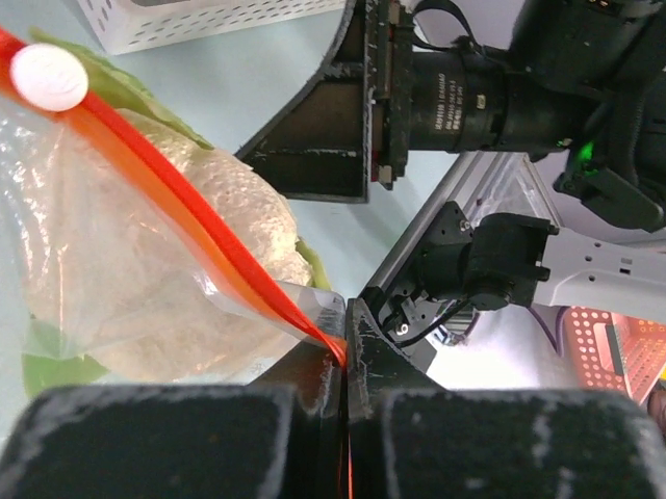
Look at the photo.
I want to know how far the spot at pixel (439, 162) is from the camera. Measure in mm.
about 568 mm
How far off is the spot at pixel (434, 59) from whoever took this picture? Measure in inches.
about 9.3 in
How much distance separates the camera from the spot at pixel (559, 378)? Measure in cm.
about 69.5 cm
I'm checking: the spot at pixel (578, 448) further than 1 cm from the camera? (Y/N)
Y
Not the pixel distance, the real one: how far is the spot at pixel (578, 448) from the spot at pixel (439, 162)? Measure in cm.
about 56.5 cm
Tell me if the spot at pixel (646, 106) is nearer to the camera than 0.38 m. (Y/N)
Y
